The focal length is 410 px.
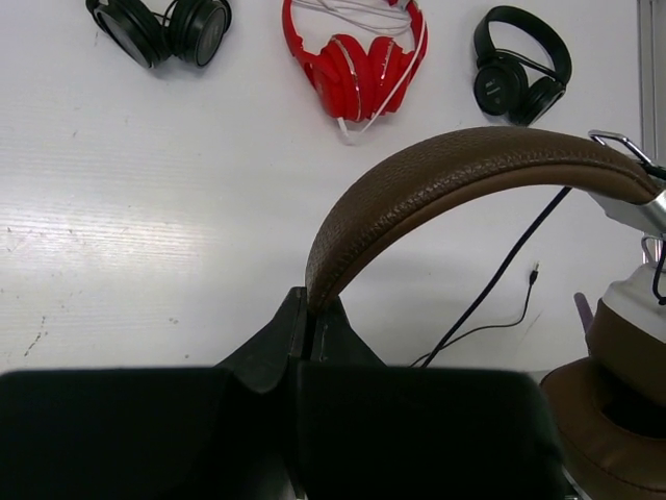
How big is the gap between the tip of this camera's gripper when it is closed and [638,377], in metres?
0.126

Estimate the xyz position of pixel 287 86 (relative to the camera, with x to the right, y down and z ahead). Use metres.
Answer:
(-0.053, -0.195, 0.476)

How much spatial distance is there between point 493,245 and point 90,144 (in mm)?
499

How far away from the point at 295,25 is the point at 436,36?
196mm

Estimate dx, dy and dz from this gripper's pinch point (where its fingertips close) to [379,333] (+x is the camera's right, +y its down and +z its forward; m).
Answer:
(0.062, 0.081, 0.350)

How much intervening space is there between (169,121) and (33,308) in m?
0.228

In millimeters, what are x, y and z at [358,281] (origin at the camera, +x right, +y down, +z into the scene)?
(31, 34, 493)

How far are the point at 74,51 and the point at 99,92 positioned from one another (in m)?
0.045

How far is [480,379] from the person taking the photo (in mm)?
34

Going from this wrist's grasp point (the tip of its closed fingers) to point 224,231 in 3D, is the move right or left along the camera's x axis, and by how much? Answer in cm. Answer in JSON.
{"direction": "left", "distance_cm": 11.3}

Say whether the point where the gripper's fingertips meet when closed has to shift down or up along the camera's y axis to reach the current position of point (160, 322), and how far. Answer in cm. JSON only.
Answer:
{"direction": "down", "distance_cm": 5.4}

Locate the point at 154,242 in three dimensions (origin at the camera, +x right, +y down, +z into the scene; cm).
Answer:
(-18.5, -1.2, 42.3)

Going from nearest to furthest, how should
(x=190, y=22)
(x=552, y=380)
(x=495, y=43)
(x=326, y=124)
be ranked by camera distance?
(x=552, y=380)
(x=190, y=22)
(x=326, y=124)
(x=495, y=43)

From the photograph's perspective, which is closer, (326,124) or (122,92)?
(122,92)

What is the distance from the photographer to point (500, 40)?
1.893ft

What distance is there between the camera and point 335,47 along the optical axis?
42.6 cm

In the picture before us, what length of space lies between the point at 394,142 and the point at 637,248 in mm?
453

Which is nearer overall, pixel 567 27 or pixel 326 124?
pixel 326 124

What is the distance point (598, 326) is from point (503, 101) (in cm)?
43.4

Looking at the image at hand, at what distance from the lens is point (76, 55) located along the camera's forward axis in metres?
0.407

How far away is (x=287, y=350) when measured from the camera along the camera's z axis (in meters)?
0.090

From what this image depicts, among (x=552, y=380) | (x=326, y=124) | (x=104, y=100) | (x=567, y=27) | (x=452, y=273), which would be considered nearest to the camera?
(x=552, y=380)

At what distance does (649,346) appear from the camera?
15.3 centimetres

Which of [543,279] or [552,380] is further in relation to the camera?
[543,279]

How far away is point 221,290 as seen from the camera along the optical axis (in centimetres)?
44.2

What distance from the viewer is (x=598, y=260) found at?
622 mm

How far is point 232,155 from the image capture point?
45.2cm
